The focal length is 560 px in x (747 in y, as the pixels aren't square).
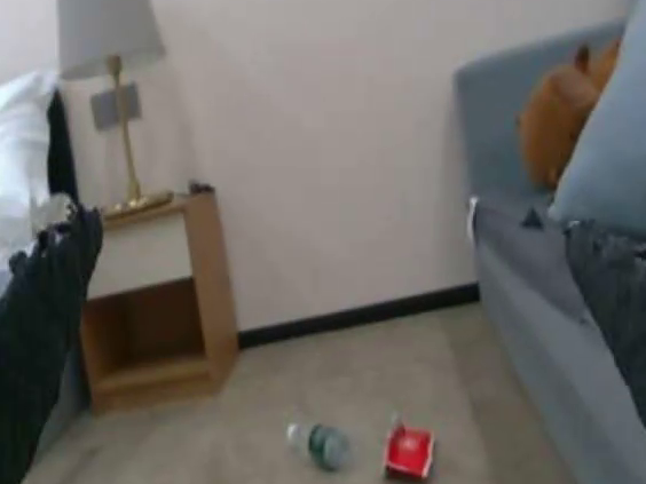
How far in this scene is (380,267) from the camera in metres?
1.895

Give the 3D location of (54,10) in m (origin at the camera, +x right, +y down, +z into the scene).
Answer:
(-0.956, -0.616, 1.893)

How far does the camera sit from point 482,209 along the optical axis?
1383mm

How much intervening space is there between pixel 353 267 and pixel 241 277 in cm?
39.2

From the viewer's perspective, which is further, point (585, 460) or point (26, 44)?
point (26, 44)

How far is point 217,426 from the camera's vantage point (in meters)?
1.448

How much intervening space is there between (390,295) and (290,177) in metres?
0.451

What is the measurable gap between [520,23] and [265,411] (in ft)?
3.875

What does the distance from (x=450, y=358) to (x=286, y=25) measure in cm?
95.6

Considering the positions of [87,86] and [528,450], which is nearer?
[528,450]

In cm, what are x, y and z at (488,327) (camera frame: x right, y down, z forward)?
(47.8, 18.8, 166.5)

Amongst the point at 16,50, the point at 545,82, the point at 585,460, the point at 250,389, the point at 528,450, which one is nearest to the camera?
the point at 585,460

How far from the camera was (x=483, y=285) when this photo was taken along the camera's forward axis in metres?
1.589

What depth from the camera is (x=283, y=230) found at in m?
1.911

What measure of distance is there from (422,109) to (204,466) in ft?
3.543

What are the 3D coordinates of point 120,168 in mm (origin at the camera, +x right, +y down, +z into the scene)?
(-726, -197, 1935)

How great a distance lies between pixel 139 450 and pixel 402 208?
0.994 meters

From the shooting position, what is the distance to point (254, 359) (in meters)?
1.822

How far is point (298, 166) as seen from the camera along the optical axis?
188.5 cm

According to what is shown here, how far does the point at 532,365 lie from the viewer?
42.09 inches

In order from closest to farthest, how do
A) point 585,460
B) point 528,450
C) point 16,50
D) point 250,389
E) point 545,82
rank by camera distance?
point 585,460 < point 528,450 < point 545,82 < point 250,389 < point 16,50

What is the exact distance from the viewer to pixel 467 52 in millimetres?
1793

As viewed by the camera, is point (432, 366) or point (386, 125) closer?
point (432, 366)
